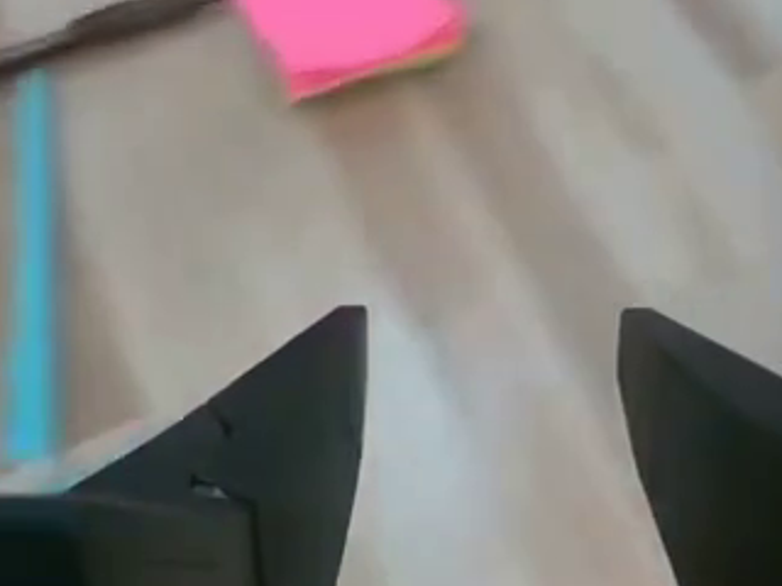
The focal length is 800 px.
Operator: How far is the teal pen near column 35, row 296 from me, looking through this camera? I need it in cm. A rough figure will do. Write numbers in words.
Robot: twenty-five centimetres
Operator: For alignment with the teal pen near column 35, row 296, what lateral step should the arm take? I need it in cm. A rough figure will do. Write numbers in words.
Robot: thirteen centimetres to the left
